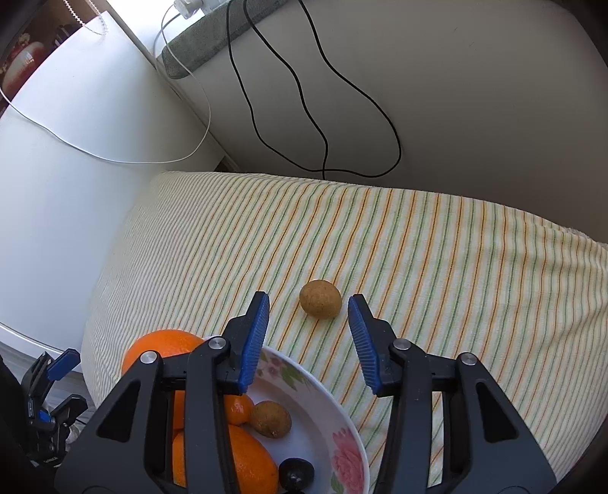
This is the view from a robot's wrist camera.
### From the viewpoint of this shot, is the striped cloth near (437, 266) under 100 millimeters away?
A: Yes
B: No
B

### What's the distance from my viewpoint to point (497, 153)?
A: 388 millimeters
B: 213 millimeters
B

### What depth would a depth sensor at the camera report for the small brown fruit near (320, 304)?
A: 90 millimeters
B: 363 millimeters
C: 143 millimeters
D: 228 millimeters
C

### Quick one: point (130, 266) or point (239, 56), which is farther out from the camera?
A: point (239, 56)
B: point (130, 266)
B

### i need the depth for point (304, 84)
A: 1368 millimeters
B: 782 millimeters
C: 448 millimeters
D: 256 millimeters
D

### What's the depth to point (459, 125)?
A: 109 millimeters
B: 55 millimeters
C: 428 millimeters
D: 216 millimeters
D

### Judge whether point (417, 113) lies more than 400 millimeters away from the camera.
A: Yes
B: No
B

### Distance of point (316, 256) from the lens?
A: 91 millimeters
B: 178 millimeters
C: 46 millimeters
D: 349 millimeters
B

